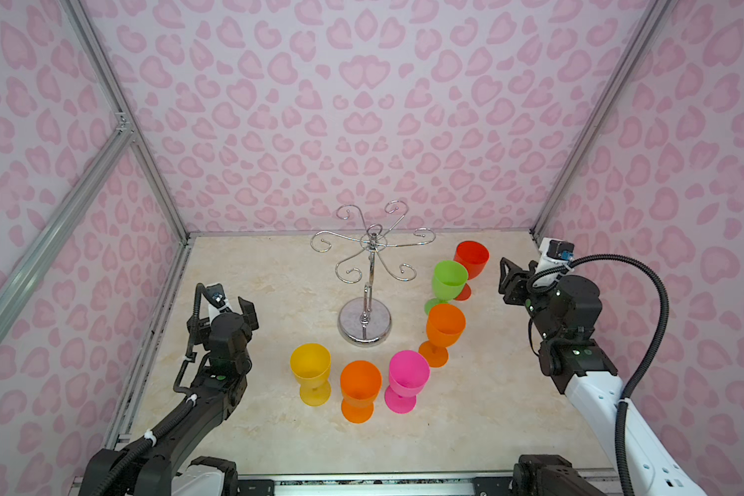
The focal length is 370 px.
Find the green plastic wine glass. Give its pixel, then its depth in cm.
(450, 278), 96.8 cm
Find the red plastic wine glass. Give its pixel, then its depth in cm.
(474, 255), 95.7 cm
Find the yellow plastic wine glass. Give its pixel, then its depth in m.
(311, 368), 0.832 m
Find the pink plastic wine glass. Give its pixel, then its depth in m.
(409, 372), 0.784 m
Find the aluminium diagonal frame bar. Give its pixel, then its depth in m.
(121, 136), 0.899 m
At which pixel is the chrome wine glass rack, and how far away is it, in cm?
(366, 320), 99.7 cm
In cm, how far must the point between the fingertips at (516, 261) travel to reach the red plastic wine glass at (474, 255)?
18.1
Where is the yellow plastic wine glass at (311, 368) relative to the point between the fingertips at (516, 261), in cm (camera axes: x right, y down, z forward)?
-43.3, 23.9, 5.4
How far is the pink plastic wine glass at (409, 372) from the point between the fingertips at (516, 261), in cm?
32.4
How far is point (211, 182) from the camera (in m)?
1.110
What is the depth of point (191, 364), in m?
0.685
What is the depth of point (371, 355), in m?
0.959
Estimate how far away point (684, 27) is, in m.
0.734
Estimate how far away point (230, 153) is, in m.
1.042
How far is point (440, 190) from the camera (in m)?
1.148
